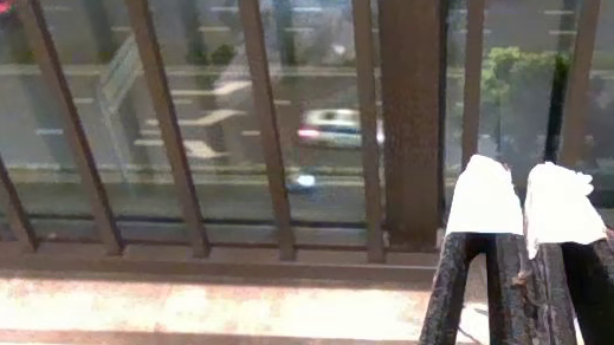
From the viewpoint of this photo, the spot at (x=395, y=262) is 1124 mm away.
The spot at (x=167, y=238) appears at a camera distance of 1213 mm.
The z-distance from the camera to the spot at (x=314, y=326) is 1107 mm.
The camera sees the spot at (x=56, y=294) at a depth of 1219 mm.
